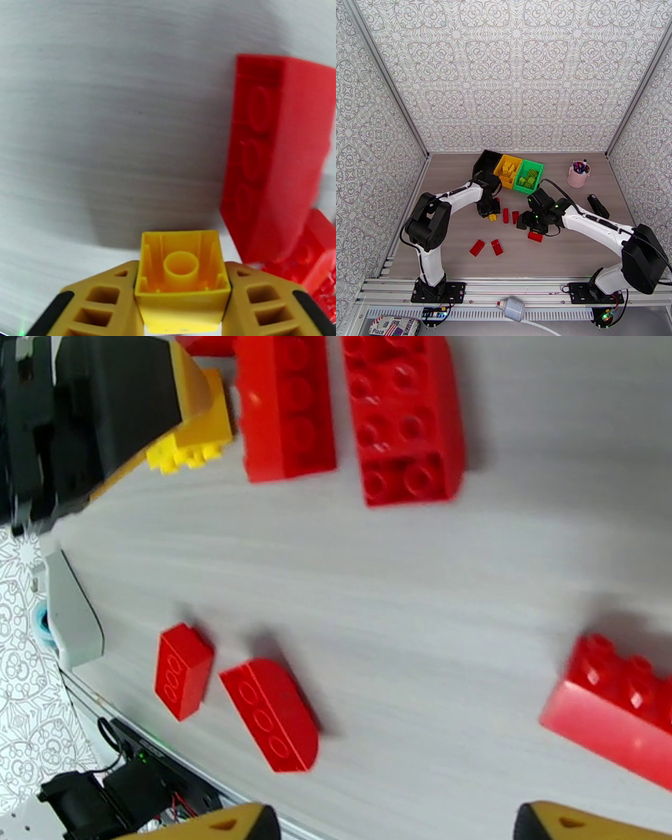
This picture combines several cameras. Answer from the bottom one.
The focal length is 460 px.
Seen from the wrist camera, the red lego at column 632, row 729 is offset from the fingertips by 6.5 cm right.
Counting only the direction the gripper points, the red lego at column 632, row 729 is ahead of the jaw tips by 2.8 cm.
